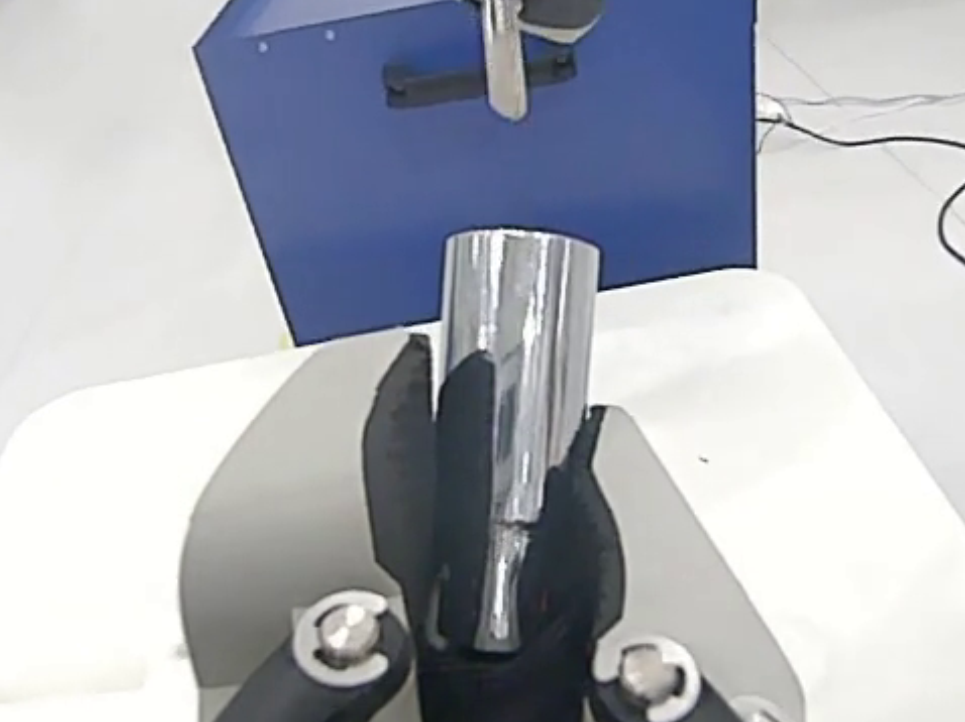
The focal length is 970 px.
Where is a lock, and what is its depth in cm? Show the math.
Pixel: (513, 420)
Edge pixels: (495, 648), (524, 230)
Apparent span = √((524 - 495)² + (648 - 230)²) = 419 px
Real span ≈ 5.2 cm
Distance = focal length × real span / apparent span = 970 × 5.2 / 419 = 12.0 cm
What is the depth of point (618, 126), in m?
0.729
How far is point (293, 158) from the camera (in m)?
0.742
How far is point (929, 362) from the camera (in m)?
1.602
